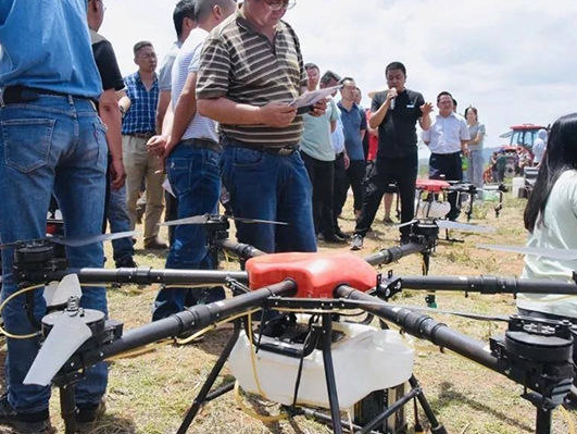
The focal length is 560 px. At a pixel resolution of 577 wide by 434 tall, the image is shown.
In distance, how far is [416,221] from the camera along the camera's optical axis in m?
2.63

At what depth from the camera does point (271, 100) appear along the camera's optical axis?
294cm

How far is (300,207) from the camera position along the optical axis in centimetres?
306

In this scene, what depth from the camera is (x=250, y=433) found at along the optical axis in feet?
8.46

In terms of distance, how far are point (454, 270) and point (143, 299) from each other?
3.47 metres

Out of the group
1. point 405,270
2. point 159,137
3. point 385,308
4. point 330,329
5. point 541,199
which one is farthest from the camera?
point 405,270

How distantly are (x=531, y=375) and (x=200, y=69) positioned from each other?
2.20m

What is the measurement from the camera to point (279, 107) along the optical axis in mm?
2581

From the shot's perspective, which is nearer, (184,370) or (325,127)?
(184,370)

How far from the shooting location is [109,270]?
2107mm

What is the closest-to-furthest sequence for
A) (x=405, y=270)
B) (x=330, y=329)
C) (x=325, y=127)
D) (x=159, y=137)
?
(x=330, y=329) < (x=159, y=137) < (x=405, y=270) < (x=325, y=127)

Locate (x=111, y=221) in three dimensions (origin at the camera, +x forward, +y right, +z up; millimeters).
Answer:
(5158, -1634, -40)

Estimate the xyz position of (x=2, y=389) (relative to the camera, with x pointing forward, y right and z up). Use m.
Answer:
(2.97, -1.52, -0.92)

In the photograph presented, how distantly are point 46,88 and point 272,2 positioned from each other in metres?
1.16

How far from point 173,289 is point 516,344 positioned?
2603mm

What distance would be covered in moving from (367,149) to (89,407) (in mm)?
9671

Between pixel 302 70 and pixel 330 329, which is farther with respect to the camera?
pixel 302 70

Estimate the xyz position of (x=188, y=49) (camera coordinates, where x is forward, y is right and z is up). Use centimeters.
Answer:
(362, -65, 108)

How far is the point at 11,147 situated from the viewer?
233 centimetres

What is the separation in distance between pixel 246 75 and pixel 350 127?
6095mm

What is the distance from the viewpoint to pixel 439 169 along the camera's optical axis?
957cm

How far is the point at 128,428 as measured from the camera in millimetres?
2594

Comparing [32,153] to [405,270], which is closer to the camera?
[32,153]
